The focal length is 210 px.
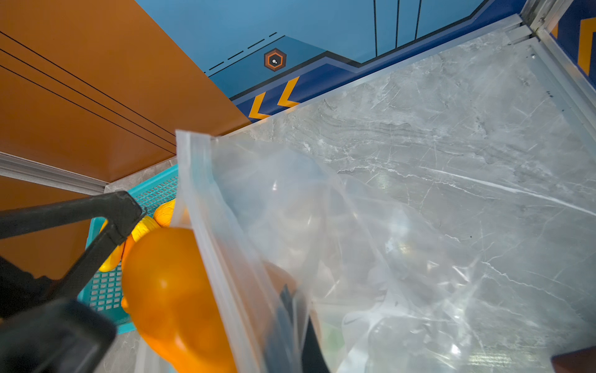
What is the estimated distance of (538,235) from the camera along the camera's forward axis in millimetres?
274

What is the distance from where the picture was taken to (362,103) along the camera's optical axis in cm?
42.8

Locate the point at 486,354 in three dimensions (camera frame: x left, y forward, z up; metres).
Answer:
(-0.244, 0.261, -0.201)

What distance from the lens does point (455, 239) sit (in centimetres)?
30.6

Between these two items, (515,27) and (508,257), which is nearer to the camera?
(508,257)

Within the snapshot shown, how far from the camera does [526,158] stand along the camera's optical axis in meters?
0.30

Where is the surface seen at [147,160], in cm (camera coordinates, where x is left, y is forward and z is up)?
(44.8, 65.2, 6.3)

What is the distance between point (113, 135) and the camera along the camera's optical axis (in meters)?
0.53

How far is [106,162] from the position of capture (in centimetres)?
63.1

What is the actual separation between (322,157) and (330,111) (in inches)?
3.96

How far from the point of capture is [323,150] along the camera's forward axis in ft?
1.41

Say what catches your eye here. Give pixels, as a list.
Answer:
- zip-top bag (354, 226)

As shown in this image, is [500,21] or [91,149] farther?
[91,149]

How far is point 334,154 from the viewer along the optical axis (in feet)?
1.38

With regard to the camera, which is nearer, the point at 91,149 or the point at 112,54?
the point at 112,54

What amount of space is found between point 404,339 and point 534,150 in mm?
312

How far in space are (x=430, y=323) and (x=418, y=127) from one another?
287 mm

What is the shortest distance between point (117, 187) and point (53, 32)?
48.2 cm
